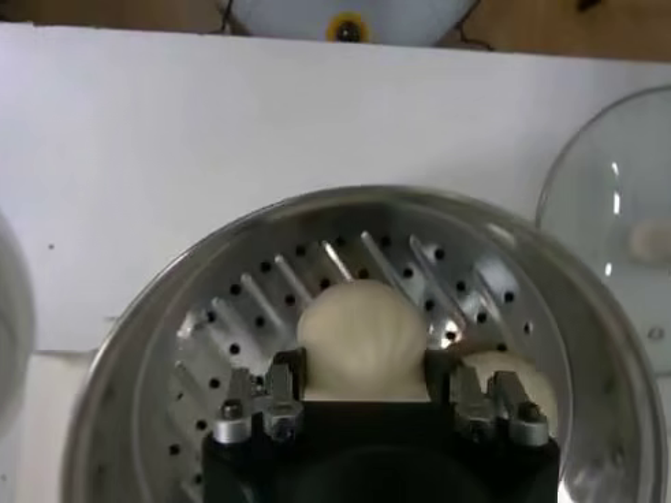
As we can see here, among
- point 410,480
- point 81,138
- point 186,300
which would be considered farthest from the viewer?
point 81,138

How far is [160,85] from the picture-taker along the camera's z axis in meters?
0.40

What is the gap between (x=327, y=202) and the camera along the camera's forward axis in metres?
0.20

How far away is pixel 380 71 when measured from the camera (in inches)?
16.12

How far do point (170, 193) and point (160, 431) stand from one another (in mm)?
212

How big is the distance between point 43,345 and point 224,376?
23.6 centimetres

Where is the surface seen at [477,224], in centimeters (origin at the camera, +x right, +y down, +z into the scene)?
(7.8, -1.5, 24.4)

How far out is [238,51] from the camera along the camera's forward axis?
0.40 m

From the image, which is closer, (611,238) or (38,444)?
(38,444)

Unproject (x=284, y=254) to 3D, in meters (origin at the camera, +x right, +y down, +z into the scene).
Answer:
(-0.031, 0.002, 0.273)

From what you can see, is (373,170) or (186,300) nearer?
(186,300)

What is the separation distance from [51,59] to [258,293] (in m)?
0.29

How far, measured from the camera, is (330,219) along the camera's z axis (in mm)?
271

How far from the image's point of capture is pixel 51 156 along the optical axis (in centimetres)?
39.3

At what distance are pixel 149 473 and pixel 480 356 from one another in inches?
8.41

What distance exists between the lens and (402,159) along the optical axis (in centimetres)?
41.7

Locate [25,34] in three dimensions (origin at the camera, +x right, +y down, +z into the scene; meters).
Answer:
(-0.263, -0.183, 0.382)

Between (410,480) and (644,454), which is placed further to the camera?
(644,454)

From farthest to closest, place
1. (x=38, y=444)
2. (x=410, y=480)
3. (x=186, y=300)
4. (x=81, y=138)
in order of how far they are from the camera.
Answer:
1. (x=81, y=138)
2. (x=186, y=300)
3. (x=38, y=444)
4. (x=410, y=480)

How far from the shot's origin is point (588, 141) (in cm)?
42.8

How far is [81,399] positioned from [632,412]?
27.8 cm

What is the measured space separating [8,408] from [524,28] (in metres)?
1.29

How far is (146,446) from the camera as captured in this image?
0.872ft
